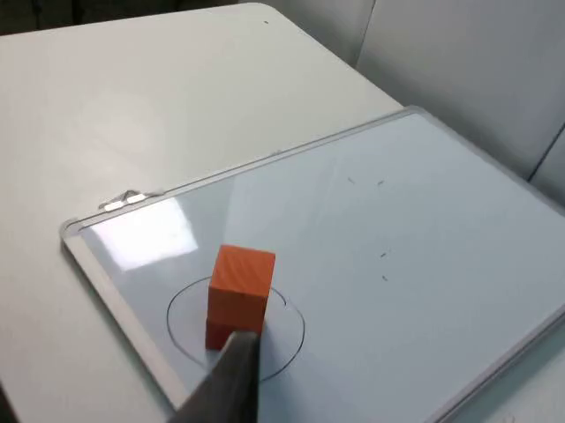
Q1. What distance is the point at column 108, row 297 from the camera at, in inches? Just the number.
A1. 20.8

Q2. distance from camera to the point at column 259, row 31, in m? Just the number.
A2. 1.005

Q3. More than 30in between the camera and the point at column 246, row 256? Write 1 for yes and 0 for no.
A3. 0

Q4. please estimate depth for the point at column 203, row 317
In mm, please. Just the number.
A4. 530

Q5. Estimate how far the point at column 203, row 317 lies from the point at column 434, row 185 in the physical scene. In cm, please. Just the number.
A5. 38.9

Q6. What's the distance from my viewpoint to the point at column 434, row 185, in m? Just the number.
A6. 0.746

